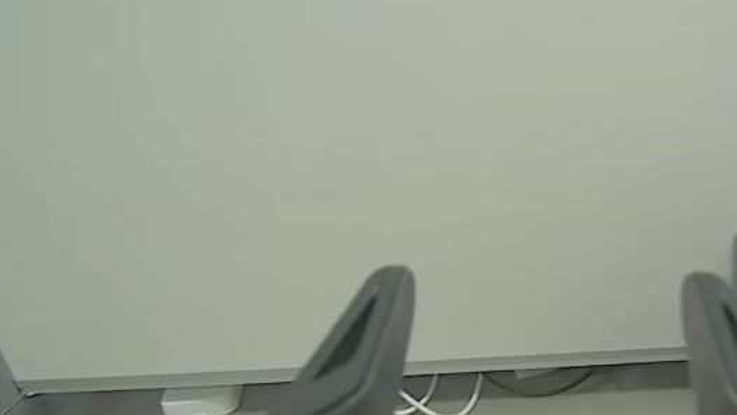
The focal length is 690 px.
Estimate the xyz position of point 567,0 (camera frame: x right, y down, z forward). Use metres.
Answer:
(0.189, -0.201, 0.646)

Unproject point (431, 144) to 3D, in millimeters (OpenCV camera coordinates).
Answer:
(67, -67, 738)

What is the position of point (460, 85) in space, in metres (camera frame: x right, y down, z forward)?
(0.093, -0.124, 0.705)

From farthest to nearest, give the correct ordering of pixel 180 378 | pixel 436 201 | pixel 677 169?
pixel 180 378 > pixel 436 201 > pixel 677 169

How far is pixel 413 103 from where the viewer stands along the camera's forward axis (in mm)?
726

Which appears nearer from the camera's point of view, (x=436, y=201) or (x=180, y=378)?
(x=436, y=201)

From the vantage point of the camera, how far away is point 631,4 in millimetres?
630

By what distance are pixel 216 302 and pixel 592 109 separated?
1.645ft

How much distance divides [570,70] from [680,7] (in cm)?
12.2

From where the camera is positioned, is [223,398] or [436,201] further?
[223,398]

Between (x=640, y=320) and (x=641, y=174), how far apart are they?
0.19m

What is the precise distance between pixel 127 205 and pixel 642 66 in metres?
0.58

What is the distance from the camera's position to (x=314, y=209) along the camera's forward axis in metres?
0.80

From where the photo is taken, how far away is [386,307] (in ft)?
0.32

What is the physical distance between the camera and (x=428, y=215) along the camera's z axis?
77.2cm

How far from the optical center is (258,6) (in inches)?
28.56

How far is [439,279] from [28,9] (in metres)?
0.49

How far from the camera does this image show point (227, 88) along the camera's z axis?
0.77 meters

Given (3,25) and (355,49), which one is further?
(3,25)

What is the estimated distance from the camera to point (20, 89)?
825 millimetres

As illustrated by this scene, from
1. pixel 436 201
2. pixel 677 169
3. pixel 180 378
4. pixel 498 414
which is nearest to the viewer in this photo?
pixel 677 169

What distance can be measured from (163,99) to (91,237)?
0.20 m

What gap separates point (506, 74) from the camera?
2.257ft
